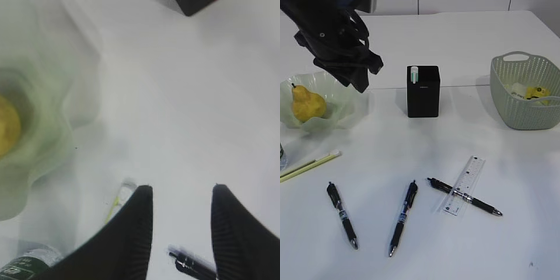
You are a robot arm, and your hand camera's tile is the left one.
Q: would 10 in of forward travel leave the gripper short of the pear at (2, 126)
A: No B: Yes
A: A
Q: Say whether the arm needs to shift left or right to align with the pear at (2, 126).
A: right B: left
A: B
